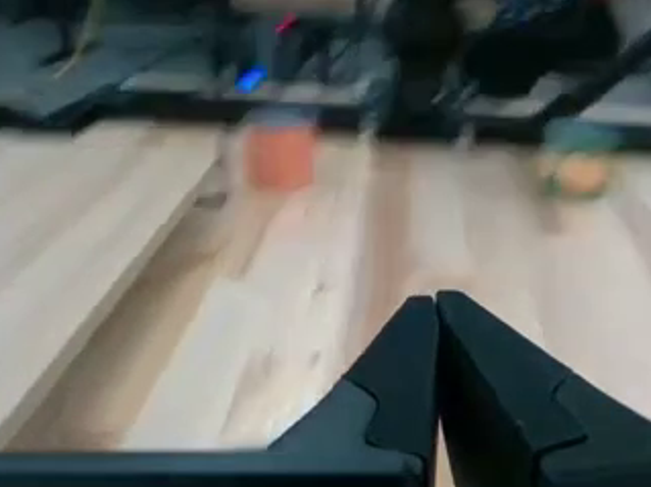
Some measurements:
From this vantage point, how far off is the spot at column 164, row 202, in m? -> 0.459 m or so.
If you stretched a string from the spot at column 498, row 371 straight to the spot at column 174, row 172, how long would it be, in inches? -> Best guess: 18.1 in.
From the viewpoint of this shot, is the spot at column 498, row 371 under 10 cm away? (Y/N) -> Y
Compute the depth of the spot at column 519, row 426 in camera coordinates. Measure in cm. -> 6.3 cm, roughly.
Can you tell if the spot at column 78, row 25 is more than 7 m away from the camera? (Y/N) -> N
